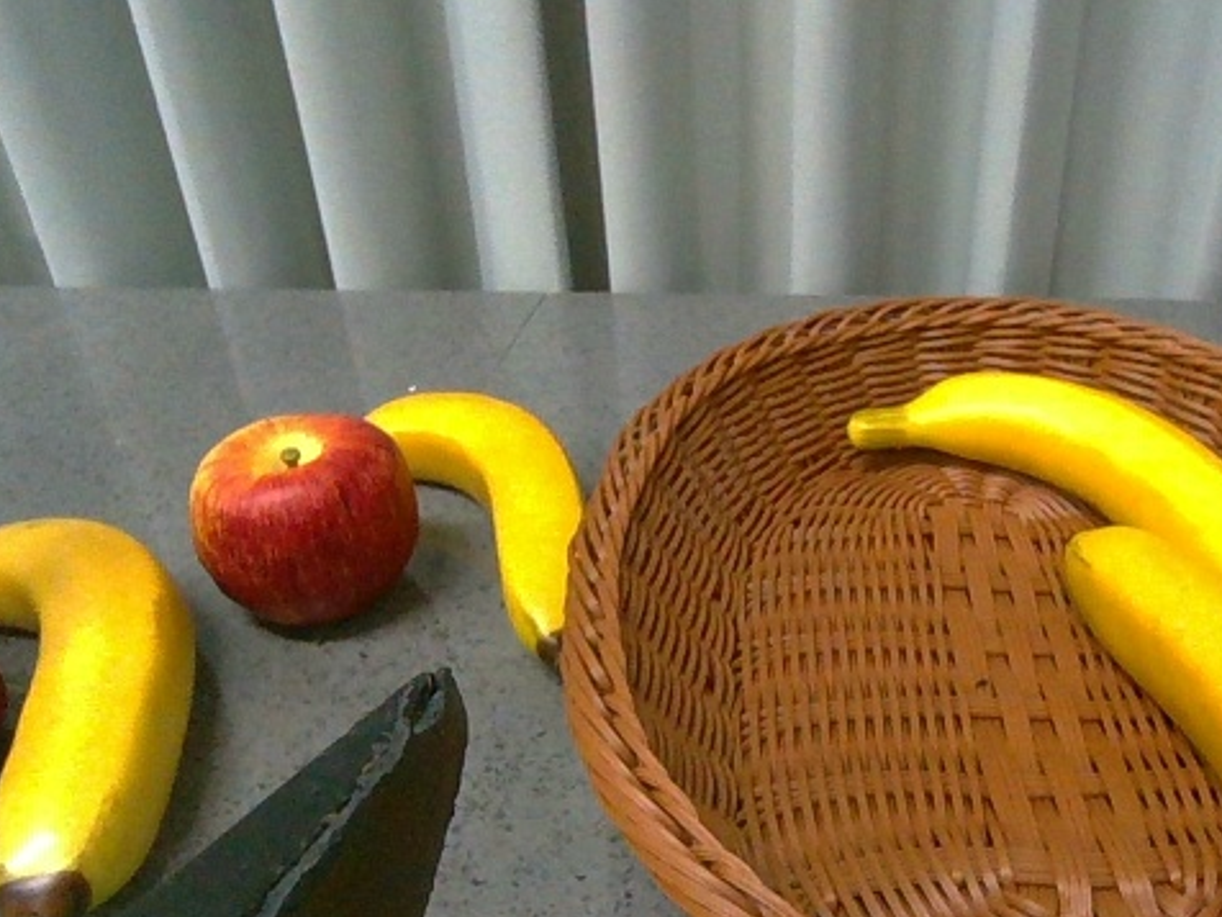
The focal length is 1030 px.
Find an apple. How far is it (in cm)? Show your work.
Position in the image: (304, 499)
Edges: (304, 414), (304, 625)
Apparent size = 625 − 414 = 211 px
True size ≈ 7.3 cm
Distance from the camera = focal length × true size ÷ apparent size = 1030 × 7.3 ÷ 211 = 35.6 cm
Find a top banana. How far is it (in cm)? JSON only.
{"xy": [1097, 443], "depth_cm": 38.0}
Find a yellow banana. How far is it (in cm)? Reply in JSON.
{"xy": [91, 764], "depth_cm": 26.0}
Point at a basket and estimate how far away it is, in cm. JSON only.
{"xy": [856, 730], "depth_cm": 30.0}
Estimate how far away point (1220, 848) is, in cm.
26.3
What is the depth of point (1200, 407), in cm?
39.5
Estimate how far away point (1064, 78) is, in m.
0.600
